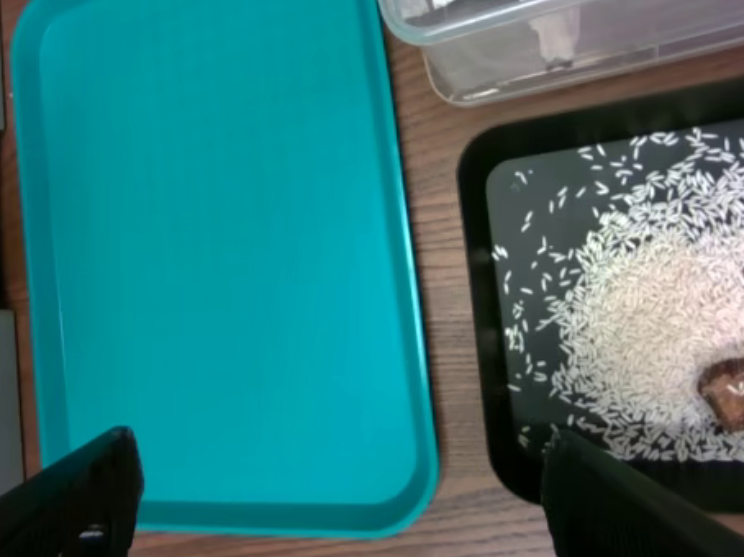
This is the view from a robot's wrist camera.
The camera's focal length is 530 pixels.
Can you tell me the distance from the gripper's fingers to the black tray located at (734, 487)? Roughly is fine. 26 cm
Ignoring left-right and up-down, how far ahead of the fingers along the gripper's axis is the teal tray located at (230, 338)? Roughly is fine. 23 cm
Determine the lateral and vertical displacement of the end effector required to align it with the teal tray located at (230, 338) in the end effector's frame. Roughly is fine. left 8 cm; down 12 cm
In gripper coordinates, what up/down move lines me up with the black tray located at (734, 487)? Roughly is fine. down 13 cm
